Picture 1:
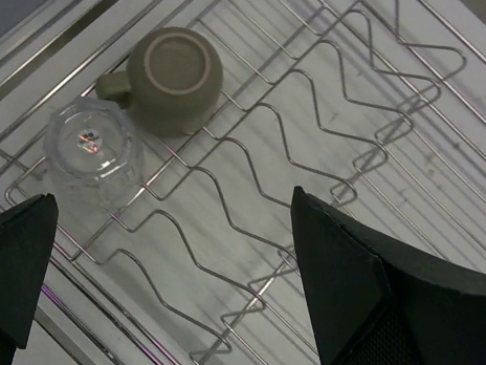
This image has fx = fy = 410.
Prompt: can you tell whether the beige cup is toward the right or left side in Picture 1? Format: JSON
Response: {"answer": "left"}

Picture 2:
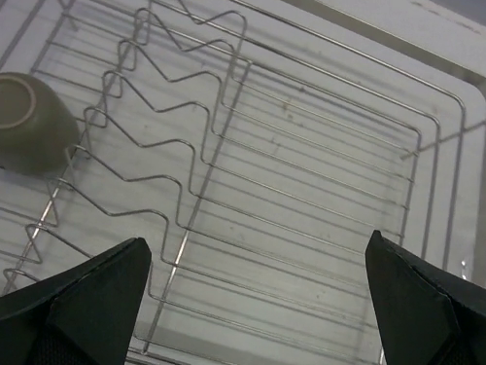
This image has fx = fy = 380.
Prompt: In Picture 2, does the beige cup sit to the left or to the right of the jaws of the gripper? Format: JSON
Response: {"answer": "left"}

